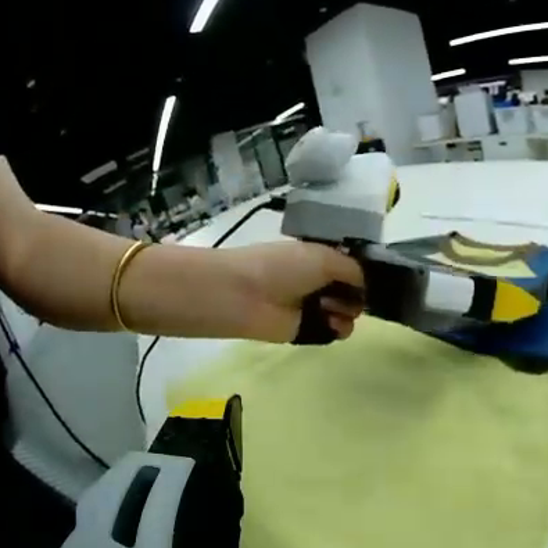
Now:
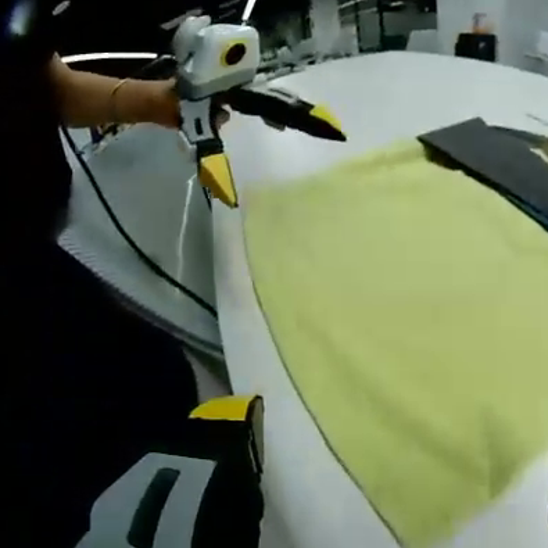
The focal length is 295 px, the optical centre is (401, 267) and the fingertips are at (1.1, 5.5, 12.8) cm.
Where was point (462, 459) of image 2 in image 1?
out of view
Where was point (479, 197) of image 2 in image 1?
[386, 339]
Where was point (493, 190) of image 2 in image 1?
[399, 325]
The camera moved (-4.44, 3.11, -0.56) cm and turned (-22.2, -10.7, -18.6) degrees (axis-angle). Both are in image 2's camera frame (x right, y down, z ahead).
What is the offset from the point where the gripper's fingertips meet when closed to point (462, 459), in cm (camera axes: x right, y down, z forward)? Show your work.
Match in image 1: out of view, so can't triangulate
Depth by eye ≈ 12.5 cm
Right of the camera ≈ 3.1 cm
Down from the camera ≈ 9.8 cm
From the fingertips = (right, down, depth) − fingertips = (3.1, 9.8, 12.5) − (1.1, 5.5, 12.8) = (2.0, 4.3, -0.3) cm
Would closing now pinch that exact spot? no
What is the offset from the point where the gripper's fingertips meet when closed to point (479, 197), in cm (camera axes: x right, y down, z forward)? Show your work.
Match in image 1: (386, 339)
Lens distortion: too large to triangulate
Depth by eye ≈ 28.1 cm
Right of the camera ≈ 7.7 cm
Down from the camera ≈ -7.0 cm
From the fingertips = (right, down, depth) − fingertips = (7.7, -7.0, 28.1) − (1.1, 5.5, 12.8) = (6.6, -12.5, 15.3) cm
Would closing now pinch that exact spot? no
